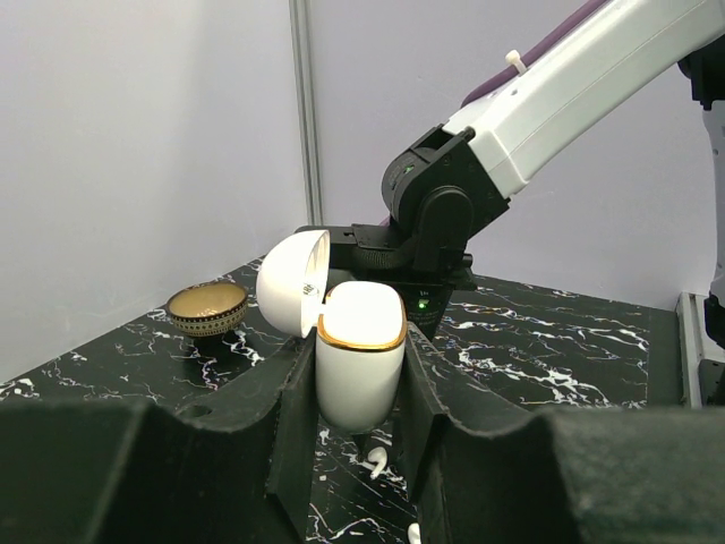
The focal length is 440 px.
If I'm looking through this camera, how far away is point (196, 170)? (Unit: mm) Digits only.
756
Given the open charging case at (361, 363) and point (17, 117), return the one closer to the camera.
open charging case at (361, 363)
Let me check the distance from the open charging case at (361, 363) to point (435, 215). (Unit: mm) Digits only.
182
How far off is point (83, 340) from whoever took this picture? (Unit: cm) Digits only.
64.4
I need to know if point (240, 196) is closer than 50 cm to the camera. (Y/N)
N.
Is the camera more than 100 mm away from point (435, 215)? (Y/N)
Y.
